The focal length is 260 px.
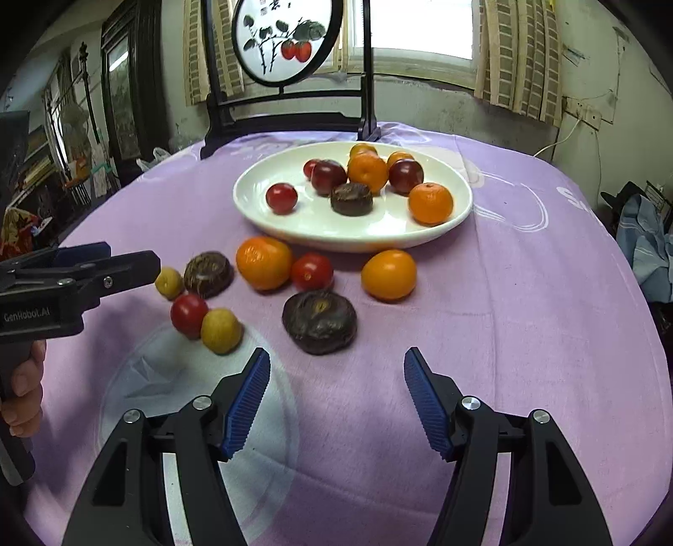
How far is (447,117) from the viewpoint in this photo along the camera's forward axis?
80.1 centimetres

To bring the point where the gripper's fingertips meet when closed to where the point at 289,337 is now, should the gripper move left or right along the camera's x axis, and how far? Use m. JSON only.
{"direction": "left", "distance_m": 0.032}

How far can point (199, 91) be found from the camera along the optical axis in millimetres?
763

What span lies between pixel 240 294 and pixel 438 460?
174 millimetres

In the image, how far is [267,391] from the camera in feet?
0.456

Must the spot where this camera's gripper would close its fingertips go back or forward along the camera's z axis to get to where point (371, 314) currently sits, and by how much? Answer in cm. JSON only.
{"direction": "forward", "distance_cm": 4.7}

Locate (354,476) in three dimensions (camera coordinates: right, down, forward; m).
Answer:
(0.008, 0.096, 0.105)

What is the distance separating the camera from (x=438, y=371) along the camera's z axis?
0.470 feet

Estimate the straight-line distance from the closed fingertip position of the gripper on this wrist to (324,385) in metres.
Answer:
0.026

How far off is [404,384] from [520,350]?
9.0cm

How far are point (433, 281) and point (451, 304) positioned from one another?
0.025 metres

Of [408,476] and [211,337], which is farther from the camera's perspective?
[211,337]

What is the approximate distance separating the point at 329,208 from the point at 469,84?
3.050ft

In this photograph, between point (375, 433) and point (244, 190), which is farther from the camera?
point (244, 190)

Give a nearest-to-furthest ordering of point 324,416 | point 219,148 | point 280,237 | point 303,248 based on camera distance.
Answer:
point 324,416 < point 280,237 < point 303,248 < point 219,148

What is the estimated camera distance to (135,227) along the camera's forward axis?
0.910ft

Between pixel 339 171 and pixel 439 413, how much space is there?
0.247m

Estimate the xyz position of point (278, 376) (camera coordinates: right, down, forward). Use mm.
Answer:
(-35, 54, 146)

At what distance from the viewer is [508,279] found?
18.7 centimetres

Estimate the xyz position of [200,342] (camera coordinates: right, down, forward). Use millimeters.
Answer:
(-97, 40, 161)

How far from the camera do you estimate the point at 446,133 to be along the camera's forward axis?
0.852 meters

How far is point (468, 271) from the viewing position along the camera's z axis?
198 millimetres

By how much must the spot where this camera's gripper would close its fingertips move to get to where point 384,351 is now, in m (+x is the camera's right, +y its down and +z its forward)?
(0.028, 0.004, 0.026)

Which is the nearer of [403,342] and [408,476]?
[408,476]

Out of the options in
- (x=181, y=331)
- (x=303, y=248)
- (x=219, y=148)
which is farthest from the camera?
(x=219, y=148)

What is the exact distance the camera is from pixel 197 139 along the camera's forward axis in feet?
3.961

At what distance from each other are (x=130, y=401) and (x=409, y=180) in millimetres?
326
